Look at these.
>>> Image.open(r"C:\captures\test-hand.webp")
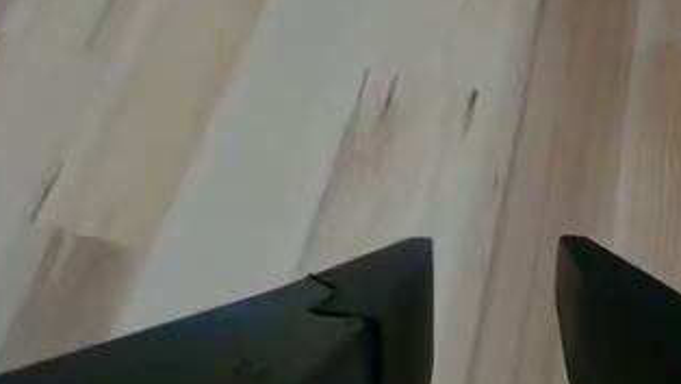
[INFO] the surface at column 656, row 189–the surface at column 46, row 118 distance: 198 mm
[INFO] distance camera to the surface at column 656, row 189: 207 mm
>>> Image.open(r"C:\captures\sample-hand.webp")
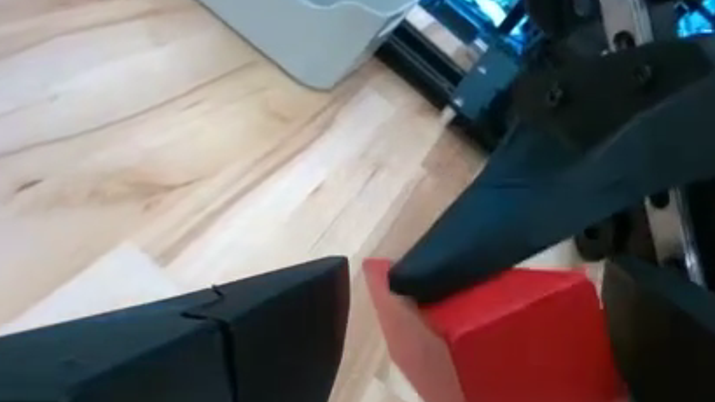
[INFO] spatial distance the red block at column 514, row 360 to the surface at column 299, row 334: 33 mm
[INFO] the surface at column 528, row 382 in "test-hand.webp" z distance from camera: 188 mm
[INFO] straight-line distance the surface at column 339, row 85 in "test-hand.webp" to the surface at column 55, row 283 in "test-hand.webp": 105 mm
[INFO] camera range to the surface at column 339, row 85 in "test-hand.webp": 237 mm
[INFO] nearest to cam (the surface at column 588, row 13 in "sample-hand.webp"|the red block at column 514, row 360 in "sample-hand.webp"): the red block at column 514, row 360 in "sample-hand.webp"
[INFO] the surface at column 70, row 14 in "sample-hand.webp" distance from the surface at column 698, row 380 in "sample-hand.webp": 372 mm
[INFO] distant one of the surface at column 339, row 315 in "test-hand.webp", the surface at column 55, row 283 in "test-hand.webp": the surface at column 55, row 283 in "test-hand.webp"
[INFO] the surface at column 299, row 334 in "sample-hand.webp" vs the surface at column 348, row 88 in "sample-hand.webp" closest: the surface at column 299, row 334 in "sample-hand.webp"
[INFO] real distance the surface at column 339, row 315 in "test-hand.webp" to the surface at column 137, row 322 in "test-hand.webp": 149 mm
